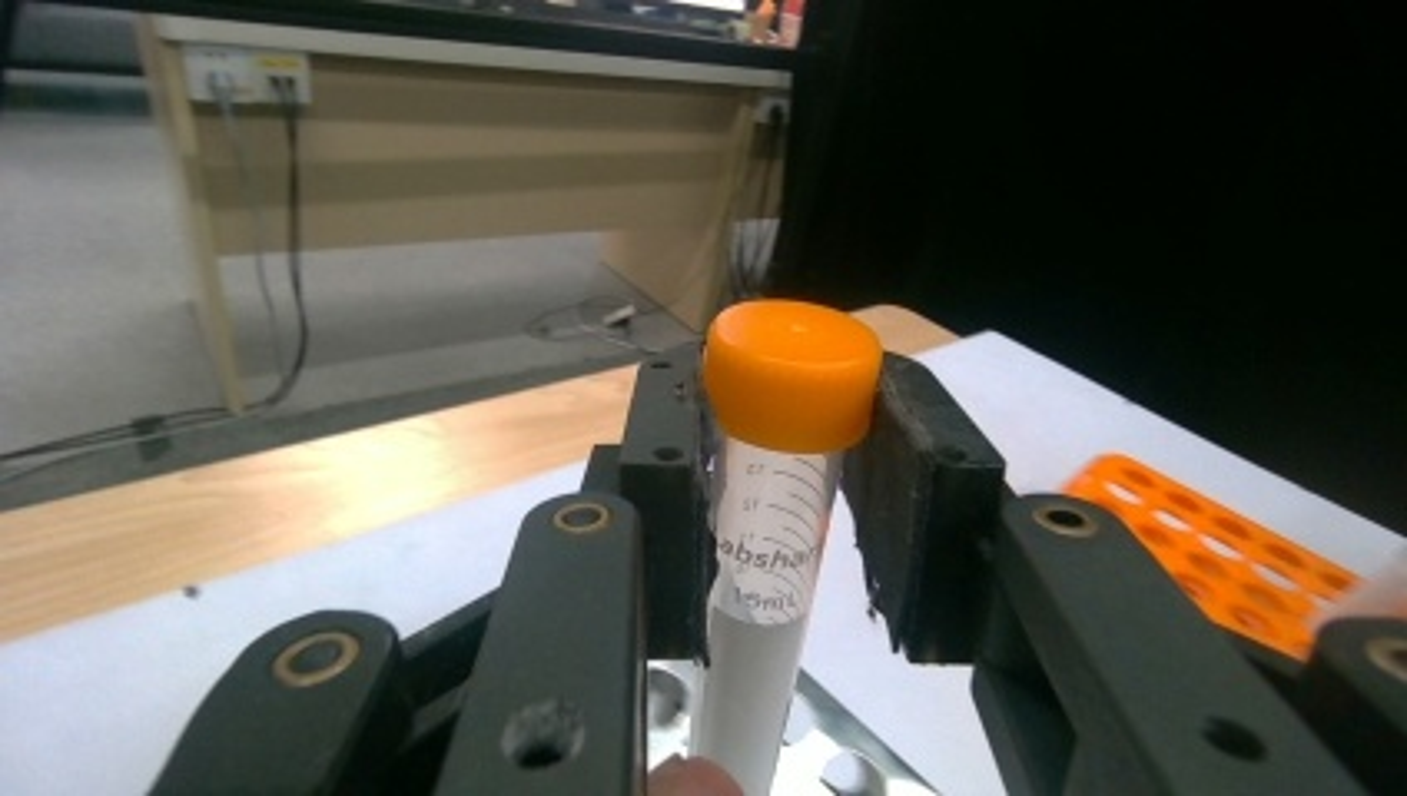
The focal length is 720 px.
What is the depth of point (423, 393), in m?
1.610
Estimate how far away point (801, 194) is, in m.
1.480
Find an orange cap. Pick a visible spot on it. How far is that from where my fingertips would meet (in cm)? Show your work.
Where the fingertips would meet: at (766, 410), depth ~ 11.2 cm
Orange cap: at (794, 356), depth ~ 9.4 cm
Forward = object depth - fingertip depth = 9.4 - 11.2 = -1.8 cm
Right of the fingertips ~ 0.2 cm
Down from the fingertips ~ -0.7 cm
Straight-line distance = sqrt(forward**2 + right**2 + down**2) = sqrt((-1.8)**2 + 0.2**2 + (-0.7)**2) = 1.9 cm
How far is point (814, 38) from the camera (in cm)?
137.7
